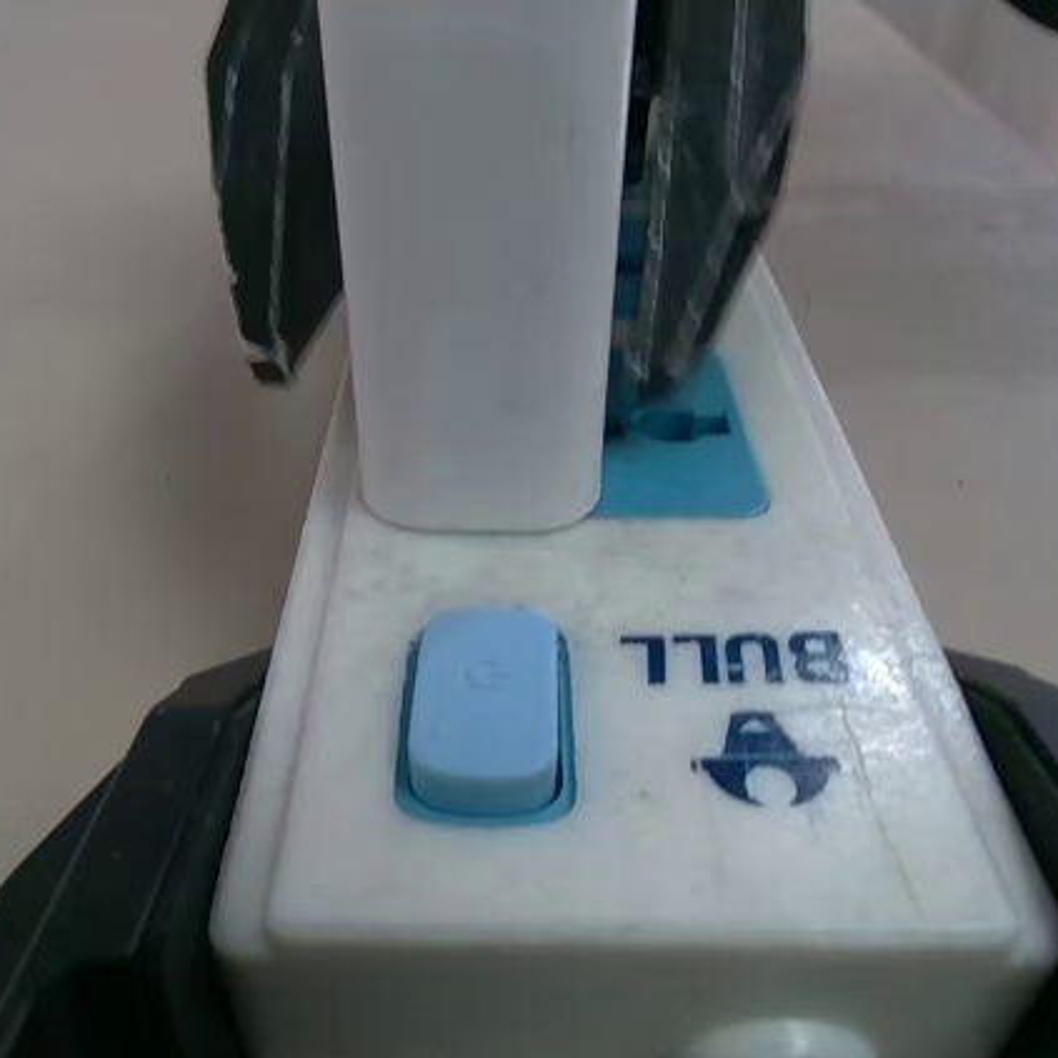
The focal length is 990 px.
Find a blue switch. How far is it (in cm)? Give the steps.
Position in the image: (486, 716)
Edges: (401, 715), (574, 715)
Apparent size = 574 - 401 = 173 px
Physical size ≈ 1.3 cm
Depth = focal length × physical size / apparent size = 990 × 1.3 / 173 = 7.4 cm
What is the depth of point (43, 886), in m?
0.066
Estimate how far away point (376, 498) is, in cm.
9.3
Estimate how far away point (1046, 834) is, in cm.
6.9
